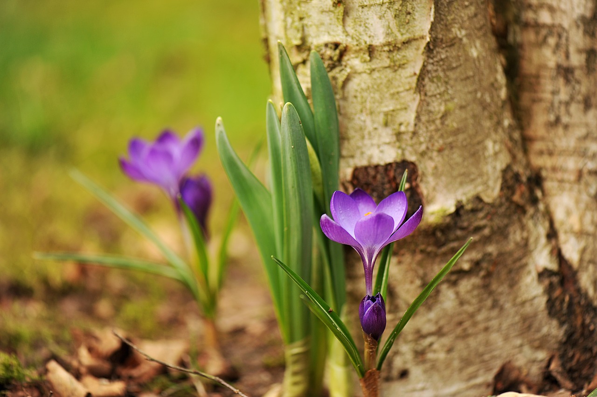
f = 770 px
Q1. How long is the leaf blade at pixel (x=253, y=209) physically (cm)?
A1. approx. 11.7 centimetres

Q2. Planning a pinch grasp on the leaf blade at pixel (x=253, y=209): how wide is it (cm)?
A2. approx. 1.5 centimetres

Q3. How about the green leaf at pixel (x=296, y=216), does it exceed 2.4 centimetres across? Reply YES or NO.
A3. NO

